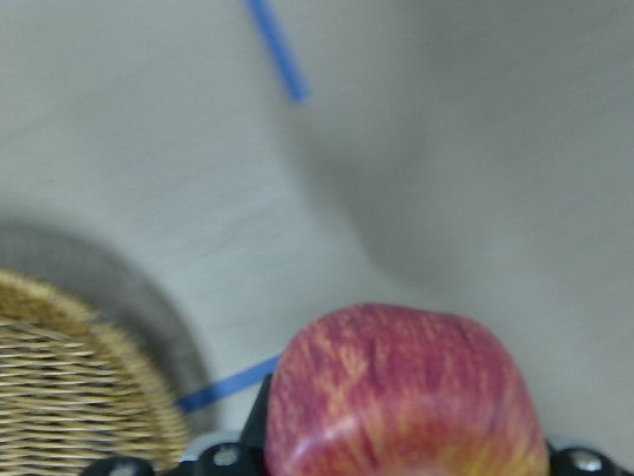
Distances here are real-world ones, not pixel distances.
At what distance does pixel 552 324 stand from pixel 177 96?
222 mm

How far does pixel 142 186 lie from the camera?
276 mm

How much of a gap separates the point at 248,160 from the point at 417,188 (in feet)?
0.282

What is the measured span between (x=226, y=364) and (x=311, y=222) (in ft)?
0.288

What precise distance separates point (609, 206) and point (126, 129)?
245mm

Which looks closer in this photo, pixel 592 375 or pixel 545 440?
pixel 545 440

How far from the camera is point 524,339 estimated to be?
11.05 inches

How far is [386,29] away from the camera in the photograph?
260mm

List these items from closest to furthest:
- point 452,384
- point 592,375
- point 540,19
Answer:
point 452,384, point 540,19, point 592,375

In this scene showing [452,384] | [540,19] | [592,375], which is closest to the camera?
[452,384]

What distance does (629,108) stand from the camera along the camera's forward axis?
262mm

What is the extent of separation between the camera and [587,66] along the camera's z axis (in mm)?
259

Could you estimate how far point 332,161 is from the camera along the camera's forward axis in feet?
0.888

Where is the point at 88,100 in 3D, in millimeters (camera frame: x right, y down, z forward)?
(-113, -68, 270)

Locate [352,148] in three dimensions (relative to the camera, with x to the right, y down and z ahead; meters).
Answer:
(0.018, -0.044, 0.269)

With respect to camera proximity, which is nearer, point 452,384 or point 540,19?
point 452,384

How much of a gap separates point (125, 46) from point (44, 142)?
0.064 meters

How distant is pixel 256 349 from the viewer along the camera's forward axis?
286 millimetres

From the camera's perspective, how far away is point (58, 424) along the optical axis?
0.952 feet

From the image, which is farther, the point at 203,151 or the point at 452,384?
the point at 203,151

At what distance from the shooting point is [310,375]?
0.387 feet

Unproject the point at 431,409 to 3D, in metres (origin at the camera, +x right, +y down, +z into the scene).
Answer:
(0.023, 0.034, 0.108)

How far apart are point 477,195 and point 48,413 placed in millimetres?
249
